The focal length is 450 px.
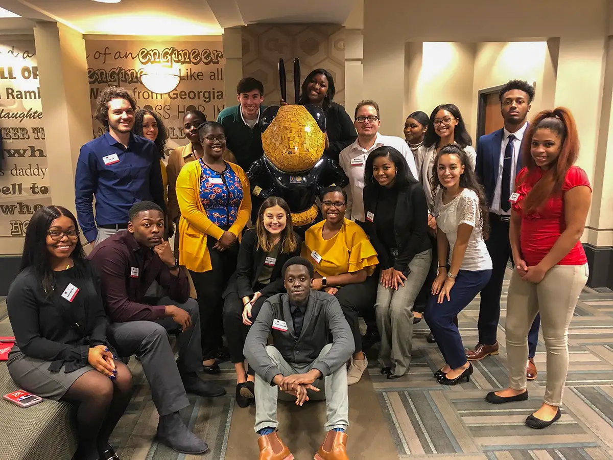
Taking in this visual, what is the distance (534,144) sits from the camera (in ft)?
6.59

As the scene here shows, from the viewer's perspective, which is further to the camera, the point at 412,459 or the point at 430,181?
the point at 430,181

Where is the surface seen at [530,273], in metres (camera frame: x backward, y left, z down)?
(-2.11, -1.05, 0.21)

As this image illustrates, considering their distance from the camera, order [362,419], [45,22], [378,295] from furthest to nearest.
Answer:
[45,22]
[378,295]
[362,419]

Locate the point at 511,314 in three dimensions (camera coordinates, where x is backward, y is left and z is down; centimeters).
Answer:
(-226, -103, 43)

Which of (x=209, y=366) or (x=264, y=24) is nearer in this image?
(x=209, y=366)

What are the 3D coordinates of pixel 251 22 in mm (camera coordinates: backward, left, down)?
(-3557, 436, -1644)

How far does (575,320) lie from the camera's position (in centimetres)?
351

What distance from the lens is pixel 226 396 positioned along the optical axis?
251 cm

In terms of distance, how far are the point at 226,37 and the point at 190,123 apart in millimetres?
1247

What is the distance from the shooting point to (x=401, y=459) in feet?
6.54

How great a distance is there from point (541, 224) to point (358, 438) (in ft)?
4.34

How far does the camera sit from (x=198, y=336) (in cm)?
244

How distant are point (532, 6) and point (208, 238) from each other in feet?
11.8

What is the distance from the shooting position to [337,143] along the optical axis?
3031mm

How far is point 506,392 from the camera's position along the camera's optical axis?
2395 millimetres

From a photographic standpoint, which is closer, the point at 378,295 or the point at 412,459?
the point at 412,459

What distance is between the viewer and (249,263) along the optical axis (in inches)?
102

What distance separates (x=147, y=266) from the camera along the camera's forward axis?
2.22 meters

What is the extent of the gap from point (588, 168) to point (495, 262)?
2.21 metres

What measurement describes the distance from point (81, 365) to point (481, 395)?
6.63 ft

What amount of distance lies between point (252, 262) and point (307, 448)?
1034 millimetres

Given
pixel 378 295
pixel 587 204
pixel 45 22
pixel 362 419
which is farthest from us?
pixel 45 22
